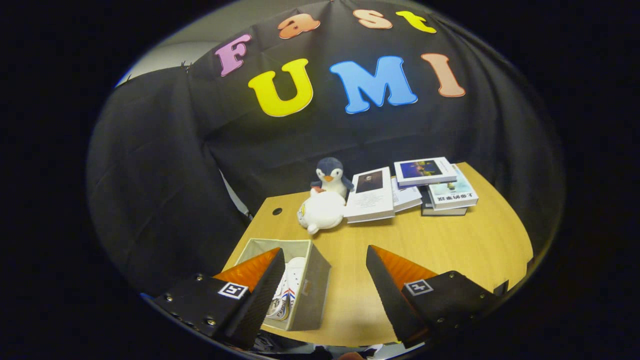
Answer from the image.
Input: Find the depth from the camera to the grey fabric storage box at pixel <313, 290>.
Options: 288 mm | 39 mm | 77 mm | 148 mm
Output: 288 mm
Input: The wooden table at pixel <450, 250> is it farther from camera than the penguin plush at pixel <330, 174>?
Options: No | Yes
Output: No
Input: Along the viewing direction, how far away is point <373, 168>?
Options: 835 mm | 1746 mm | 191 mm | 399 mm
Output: 835 mm
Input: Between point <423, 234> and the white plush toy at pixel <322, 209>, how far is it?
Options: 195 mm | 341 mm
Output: 341 mm
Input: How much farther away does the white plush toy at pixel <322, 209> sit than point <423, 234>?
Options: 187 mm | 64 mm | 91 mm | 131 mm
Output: 131 mm
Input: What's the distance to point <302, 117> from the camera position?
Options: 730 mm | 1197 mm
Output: 730 mm
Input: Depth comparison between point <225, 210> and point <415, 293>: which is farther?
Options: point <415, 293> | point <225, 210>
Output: point <225, 210>
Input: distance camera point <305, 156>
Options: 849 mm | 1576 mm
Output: 849 mm
